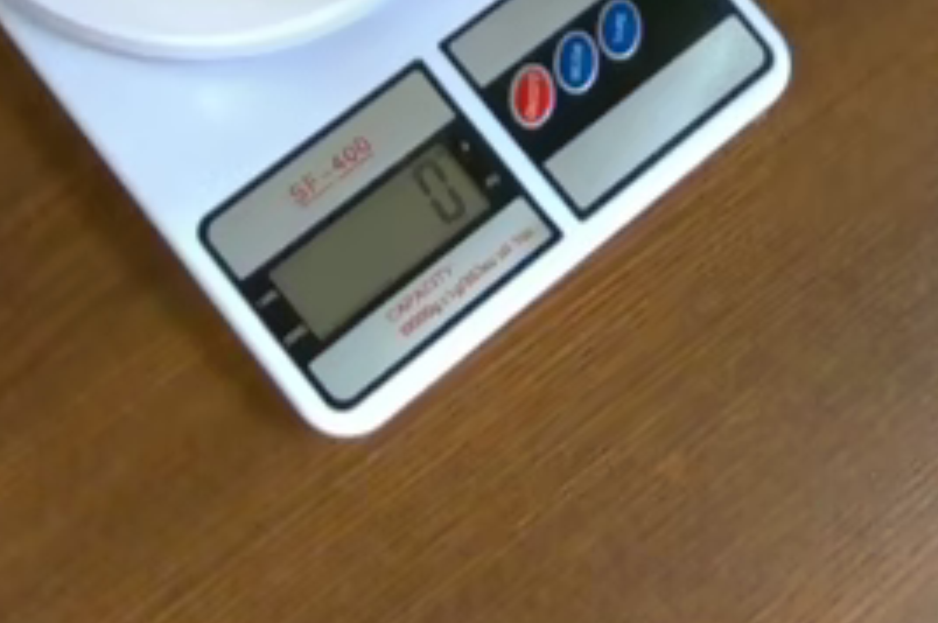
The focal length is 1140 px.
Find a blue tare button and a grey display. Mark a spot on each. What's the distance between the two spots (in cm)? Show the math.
Blue tare button: pixel (624, 22), depth ≈ 28.8 cm
Grey display: pixel (421, 208), depth ≈ 27.3 cm
Gap across the image ≈ 6.9 cm
Depth gap = 28.8 − 27.3 = 1.5 cm
Total distance = √(gap across the image² + depth gap²) = √(6.9² + 1.5²) = 7.1 cm
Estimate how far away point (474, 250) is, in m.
0.271
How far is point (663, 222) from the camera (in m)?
0.293
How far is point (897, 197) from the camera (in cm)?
29.8
